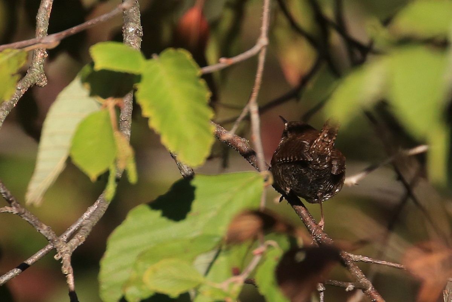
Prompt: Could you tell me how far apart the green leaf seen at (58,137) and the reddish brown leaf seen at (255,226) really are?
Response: 159 mm

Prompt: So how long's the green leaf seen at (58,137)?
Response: 99 mm

